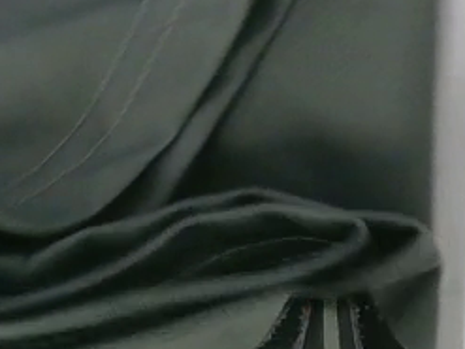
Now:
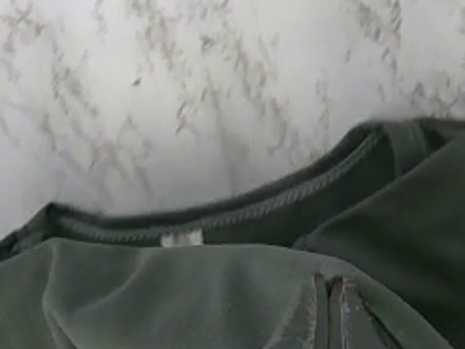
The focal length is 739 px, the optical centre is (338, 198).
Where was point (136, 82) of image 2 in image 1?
out of view
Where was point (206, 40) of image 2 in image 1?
out of view
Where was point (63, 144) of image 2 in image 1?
out of view
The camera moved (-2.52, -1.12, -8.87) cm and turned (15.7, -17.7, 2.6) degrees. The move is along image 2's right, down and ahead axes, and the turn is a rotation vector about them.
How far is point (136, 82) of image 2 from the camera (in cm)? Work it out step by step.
Match in image 1: out of view, so can't triangulate
Depth by eye ≈ 29.4 cm
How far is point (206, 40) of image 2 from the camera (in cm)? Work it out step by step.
Match in image 1: out of view, so can't triangulate
Depth by eye ≈ 27.7 cm
